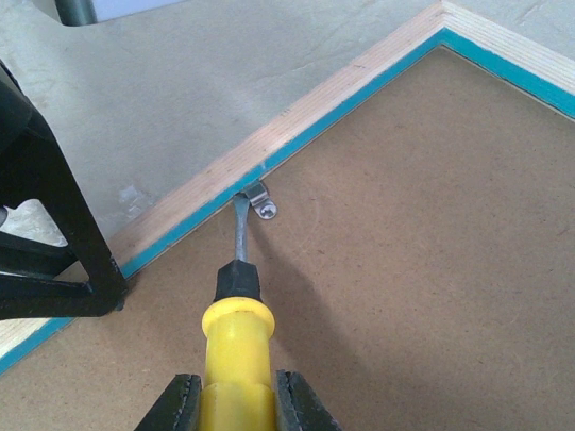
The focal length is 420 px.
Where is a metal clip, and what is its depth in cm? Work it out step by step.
Pixel: (254, 192)
Edge pixels: (250, 184), (273, 217)
Size in the image = √((273 − 250)² + (217 − 184)²) = 40 px
Real size ≈ 1.7 cm
Distance from the camera = focal length × real size ÷ size in the image = 420 × 1.7 ÷ 40 = 17.9 cm
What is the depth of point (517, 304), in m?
0.136
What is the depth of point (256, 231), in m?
0.163
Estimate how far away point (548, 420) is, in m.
0.121
